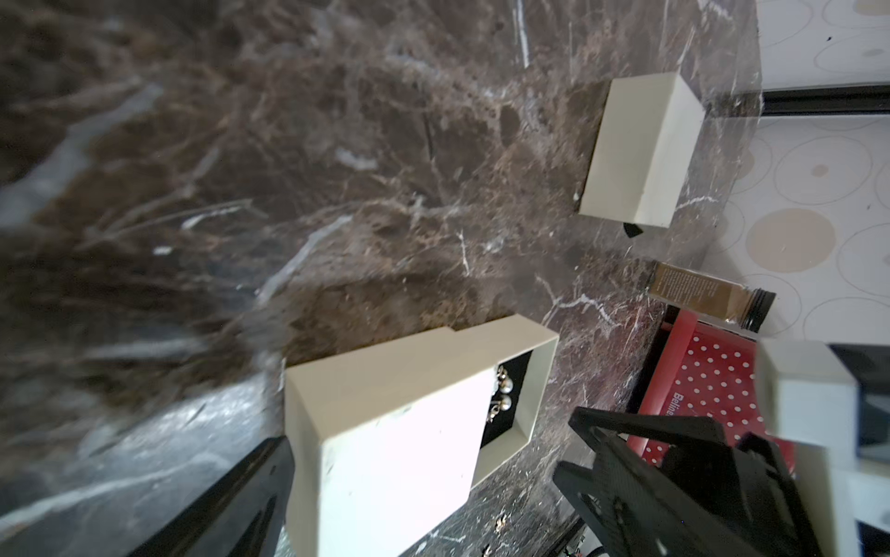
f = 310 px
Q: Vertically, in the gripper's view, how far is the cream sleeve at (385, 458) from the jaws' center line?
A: 1.1cm down
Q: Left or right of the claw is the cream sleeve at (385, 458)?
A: left
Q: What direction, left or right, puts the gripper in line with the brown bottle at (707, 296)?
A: right
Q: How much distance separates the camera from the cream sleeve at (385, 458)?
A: about 10.6cm
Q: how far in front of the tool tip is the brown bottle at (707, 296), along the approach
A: about 23.3cm
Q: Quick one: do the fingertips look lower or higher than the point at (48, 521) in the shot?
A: higher
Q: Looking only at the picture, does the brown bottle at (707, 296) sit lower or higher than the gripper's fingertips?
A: higher
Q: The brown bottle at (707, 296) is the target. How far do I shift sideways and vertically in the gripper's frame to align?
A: 29.3cm right, 8.2cm down
